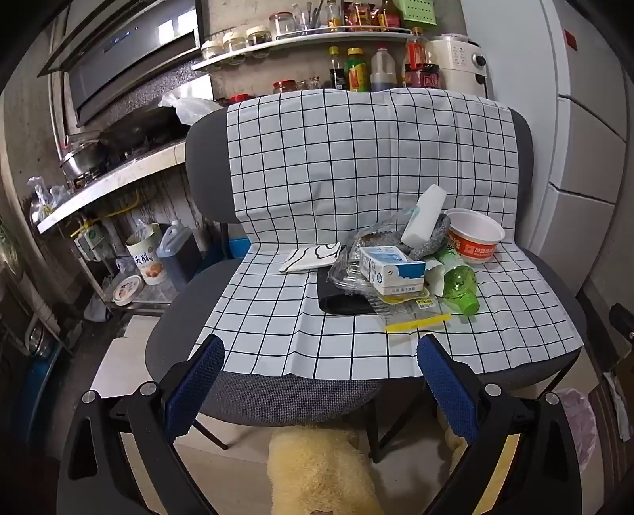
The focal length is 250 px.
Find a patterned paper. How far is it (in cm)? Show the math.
Position in the image: (309, 255)
Opposite edges: (282, 265), (338, 252)
Size in the image = √((338 - 282)² + (265 - 252)²) = 57 px
Physical size ≈ 11.8 cm
Depth = focal length · physical size / size in the image = 250 · 11.8 / 57 = 51.8 cm
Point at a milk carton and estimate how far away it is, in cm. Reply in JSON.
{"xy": [392, 269], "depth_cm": 29.7}
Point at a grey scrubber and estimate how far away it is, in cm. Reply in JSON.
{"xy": [436, 237], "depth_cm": 34.3}
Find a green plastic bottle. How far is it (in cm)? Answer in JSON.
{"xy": [459, 283], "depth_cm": 33.6}
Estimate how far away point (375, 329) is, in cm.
33.7
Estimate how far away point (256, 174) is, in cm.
47.2
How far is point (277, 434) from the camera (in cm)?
31.0
